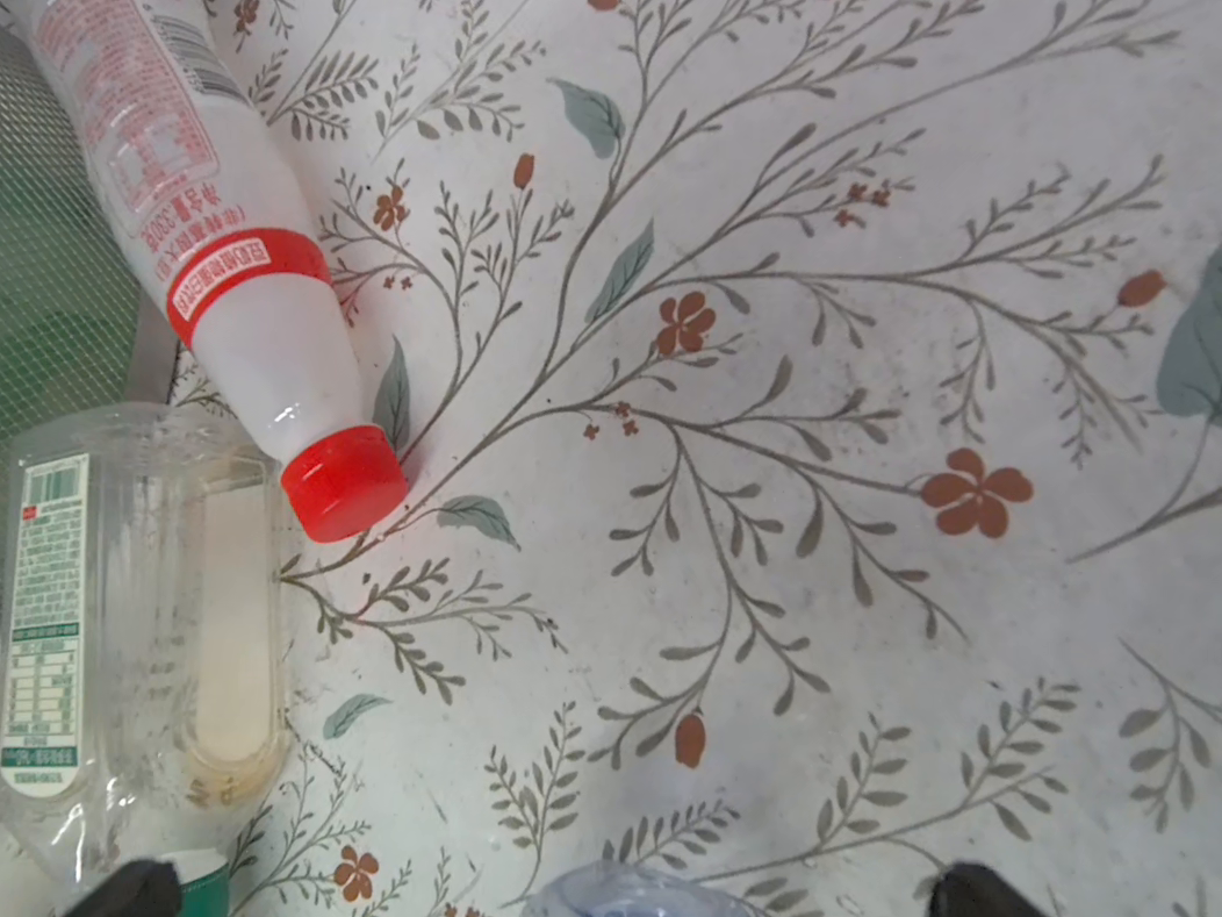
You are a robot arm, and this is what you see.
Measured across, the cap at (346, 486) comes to 2.9 cm.
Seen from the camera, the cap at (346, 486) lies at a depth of 20.3 cm.
